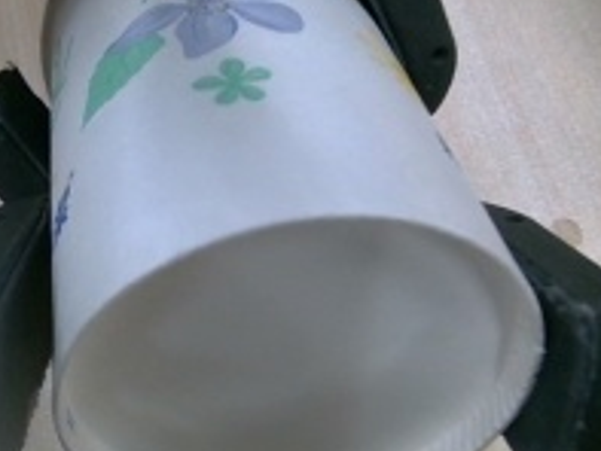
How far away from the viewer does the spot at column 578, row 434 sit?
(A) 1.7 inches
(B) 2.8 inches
B
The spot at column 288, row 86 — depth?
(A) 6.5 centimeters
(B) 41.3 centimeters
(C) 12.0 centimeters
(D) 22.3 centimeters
A
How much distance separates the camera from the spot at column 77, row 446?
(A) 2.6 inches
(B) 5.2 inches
A
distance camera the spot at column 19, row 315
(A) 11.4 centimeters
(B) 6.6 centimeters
B
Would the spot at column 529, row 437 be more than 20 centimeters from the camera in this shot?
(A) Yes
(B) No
B
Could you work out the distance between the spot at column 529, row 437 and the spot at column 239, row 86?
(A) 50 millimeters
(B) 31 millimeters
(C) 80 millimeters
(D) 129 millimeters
A
